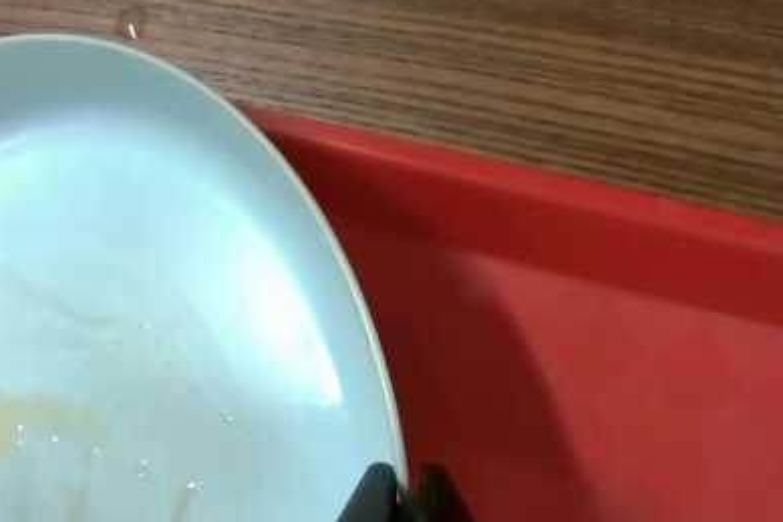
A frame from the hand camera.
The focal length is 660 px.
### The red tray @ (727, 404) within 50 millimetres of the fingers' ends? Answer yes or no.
No

